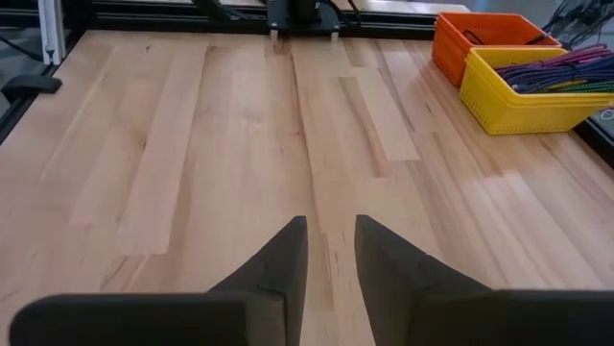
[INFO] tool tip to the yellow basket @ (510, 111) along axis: 28.0 centimetres.
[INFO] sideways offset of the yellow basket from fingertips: Right: 23.8 centimetres.
